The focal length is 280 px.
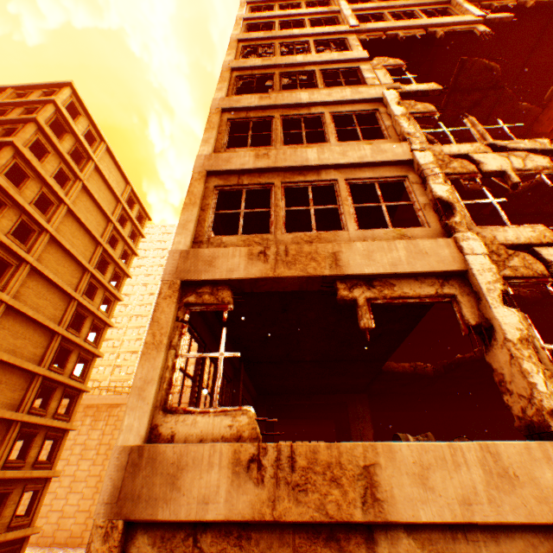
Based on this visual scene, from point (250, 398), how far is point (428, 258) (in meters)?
9.32

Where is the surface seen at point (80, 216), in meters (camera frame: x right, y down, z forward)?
(-16.77, -5.14, 23.69)

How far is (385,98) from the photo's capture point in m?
7.59

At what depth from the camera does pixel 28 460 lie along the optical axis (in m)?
18.7

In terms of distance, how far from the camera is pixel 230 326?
6.68m

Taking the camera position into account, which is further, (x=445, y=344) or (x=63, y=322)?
(x=63, y=322)

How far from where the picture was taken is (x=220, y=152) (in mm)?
6914

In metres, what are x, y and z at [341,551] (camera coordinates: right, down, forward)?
(0.64, 2.71, 2.73)

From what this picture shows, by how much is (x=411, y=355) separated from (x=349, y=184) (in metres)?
15.0

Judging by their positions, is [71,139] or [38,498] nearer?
[38,498]

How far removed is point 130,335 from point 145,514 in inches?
2746

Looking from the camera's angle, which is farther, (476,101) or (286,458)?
(476,101)

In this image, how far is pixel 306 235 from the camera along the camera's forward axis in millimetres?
5148

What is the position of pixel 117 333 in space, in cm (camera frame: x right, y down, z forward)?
(-3688, 1336, 6431)

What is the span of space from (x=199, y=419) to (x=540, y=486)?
147 inches

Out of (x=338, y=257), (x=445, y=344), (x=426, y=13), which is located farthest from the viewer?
(x=445, y=344)

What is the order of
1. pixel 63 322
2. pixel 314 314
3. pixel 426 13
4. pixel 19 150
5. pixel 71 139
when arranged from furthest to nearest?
pixel 71 139
pixel 63 322
pixel 19 150
pixel 426 13
pixel 314 314

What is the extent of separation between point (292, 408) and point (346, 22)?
62.1 feet

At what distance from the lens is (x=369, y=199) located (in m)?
7.29

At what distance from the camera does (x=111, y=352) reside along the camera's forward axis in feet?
202

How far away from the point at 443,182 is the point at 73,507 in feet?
189

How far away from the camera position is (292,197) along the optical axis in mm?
7242

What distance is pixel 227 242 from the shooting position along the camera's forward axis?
17.0ft
